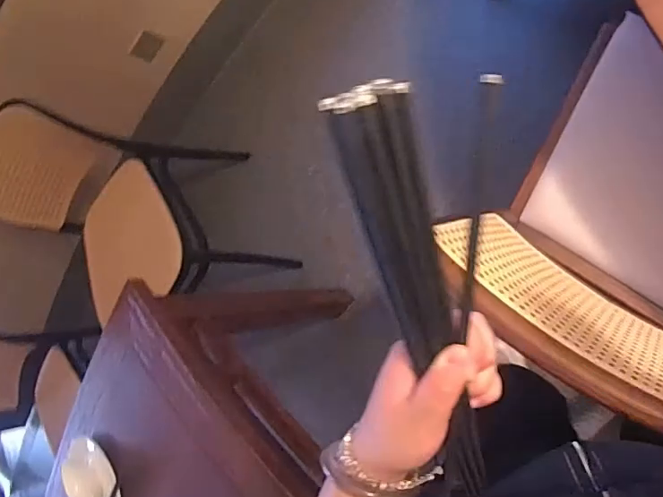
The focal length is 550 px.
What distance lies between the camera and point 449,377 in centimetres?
26.7

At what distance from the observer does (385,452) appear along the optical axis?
0.964 ft

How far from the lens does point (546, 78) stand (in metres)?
1.32

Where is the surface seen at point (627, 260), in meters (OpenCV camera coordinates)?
(0.481, 0.018, 0.810)

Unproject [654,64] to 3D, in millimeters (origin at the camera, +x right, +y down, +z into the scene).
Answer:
(534, -329, 790)

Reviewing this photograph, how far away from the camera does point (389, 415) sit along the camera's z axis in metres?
0.29

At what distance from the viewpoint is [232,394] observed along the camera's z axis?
2.965ft

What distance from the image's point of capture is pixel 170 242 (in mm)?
1290

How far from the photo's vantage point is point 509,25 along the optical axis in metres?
1.41

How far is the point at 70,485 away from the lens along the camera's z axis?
1022mm

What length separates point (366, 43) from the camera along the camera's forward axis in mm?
1739

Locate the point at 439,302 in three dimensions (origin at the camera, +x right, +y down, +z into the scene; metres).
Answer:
(0.053, 0.027, 0.268)
